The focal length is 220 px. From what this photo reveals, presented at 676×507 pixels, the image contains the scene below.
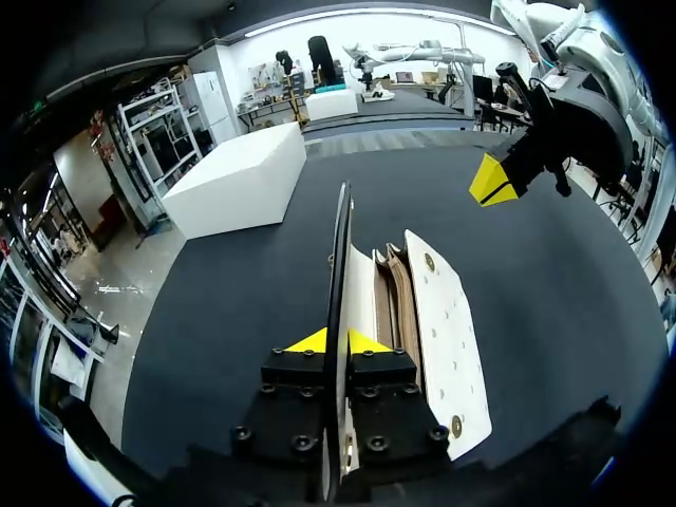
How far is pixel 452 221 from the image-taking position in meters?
0.399

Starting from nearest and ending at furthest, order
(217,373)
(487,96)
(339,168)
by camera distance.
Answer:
(217,373) < (339,168) < (487,96)

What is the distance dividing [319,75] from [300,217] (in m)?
4.744

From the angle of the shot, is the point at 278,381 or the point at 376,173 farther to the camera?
the point at 376,173

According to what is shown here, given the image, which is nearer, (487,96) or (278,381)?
(278,381)

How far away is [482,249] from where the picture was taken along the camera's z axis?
336mm

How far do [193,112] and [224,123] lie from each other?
88.0 cm

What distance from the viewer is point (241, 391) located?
240mm

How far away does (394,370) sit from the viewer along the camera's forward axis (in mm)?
76

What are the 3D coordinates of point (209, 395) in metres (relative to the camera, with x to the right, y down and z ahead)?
(-0.185, 0.208, 0.235)

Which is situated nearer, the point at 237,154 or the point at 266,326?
the point at 266,326

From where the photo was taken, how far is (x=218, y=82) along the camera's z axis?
3.428 metres

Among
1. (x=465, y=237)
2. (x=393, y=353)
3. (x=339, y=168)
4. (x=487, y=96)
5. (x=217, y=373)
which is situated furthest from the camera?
(x=487, y=96)

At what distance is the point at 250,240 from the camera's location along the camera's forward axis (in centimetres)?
46.9

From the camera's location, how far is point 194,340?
30.6 centimetres

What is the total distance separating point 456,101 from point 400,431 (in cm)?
481.6

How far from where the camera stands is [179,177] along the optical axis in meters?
2.691

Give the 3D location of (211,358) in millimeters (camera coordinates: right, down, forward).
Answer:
(-196, 166, 280)

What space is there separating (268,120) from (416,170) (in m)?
4.970

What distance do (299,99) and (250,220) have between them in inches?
190.78

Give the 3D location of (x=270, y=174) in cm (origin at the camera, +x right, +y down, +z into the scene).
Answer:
(-14.1, -16.4, 44.1)

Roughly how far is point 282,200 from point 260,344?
334mm

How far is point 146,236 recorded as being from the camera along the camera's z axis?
2587mm
